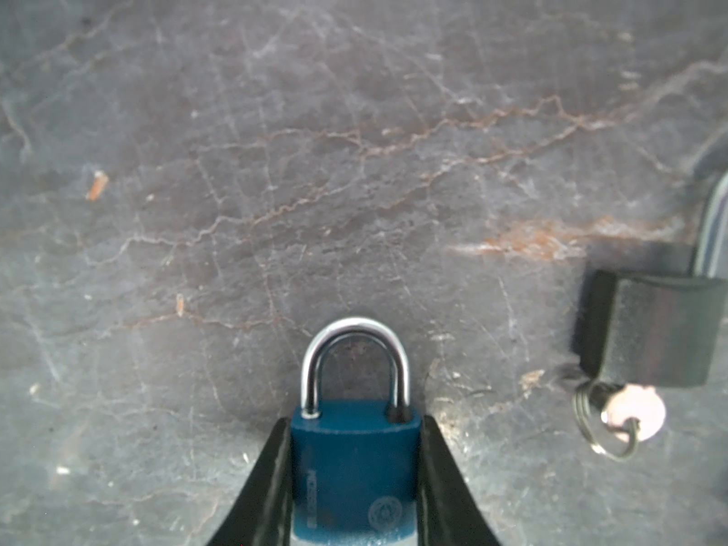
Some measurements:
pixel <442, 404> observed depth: 10 cm.
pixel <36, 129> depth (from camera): 8 cm.
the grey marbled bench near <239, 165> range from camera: 8 cm.
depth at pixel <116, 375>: 9 cm.
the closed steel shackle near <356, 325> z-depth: 9 cm.
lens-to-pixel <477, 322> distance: 10 cm.
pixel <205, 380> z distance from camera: 10 cm.
